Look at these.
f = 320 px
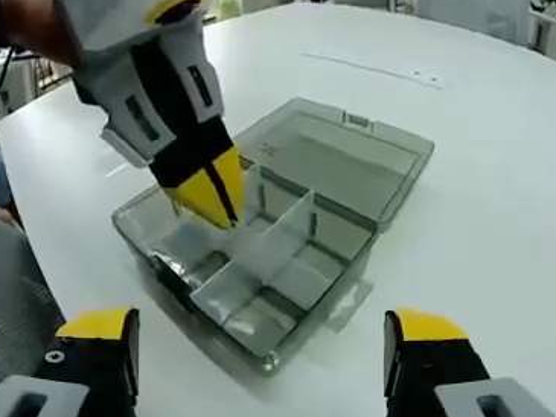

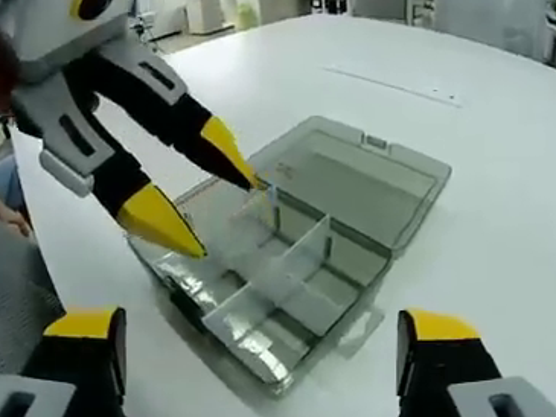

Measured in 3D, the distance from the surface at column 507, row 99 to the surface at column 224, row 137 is 58 cm.
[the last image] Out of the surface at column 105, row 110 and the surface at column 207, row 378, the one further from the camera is the surface at column 105, row 110.
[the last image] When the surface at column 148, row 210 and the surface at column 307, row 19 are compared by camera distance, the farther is the surface at column 307, row 19.
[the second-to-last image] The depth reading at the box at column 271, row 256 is 22 cm.
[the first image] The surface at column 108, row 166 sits 35 cm from the camera.
